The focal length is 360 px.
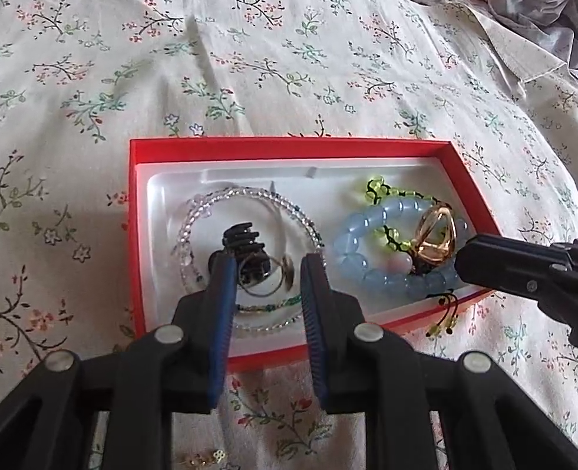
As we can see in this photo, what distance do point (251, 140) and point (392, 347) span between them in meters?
0.108

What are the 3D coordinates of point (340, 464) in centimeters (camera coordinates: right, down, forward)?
(2.5, 10.9, 14.5)

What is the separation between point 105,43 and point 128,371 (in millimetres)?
293

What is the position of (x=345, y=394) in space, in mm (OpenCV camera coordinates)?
(12, 34, 71)

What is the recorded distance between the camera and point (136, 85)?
0.211 m

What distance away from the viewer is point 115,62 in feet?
0.773

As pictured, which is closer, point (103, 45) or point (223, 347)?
point (223, 347)

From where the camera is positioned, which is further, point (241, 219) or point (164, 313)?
point (241, 219)

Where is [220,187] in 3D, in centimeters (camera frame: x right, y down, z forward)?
(-3.0, -2.1, 15.9)

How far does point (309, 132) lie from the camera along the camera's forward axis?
24.0 centimetres

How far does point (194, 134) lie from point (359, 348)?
0.568 feet

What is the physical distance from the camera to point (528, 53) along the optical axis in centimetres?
42.3

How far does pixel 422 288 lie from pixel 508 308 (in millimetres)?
121

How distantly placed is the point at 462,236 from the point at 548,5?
0.658 meters

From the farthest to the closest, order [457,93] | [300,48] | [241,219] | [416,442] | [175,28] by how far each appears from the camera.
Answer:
[457,93] > [300,48] > [175,28] > [241,219] > [416,442]

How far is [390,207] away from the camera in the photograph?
172 mm

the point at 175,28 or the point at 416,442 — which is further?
the point at 175,28

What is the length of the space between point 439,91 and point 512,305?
0.229 meters

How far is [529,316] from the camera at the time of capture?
0.738 ft

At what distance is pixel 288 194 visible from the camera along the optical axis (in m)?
0.169

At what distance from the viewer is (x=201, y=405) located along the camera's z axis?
0.069 meters

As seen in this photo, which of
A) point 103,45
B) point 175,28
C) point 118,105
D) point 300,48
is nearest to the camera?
point 118,105

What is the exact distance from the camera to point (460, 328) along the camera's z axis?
20.1cm
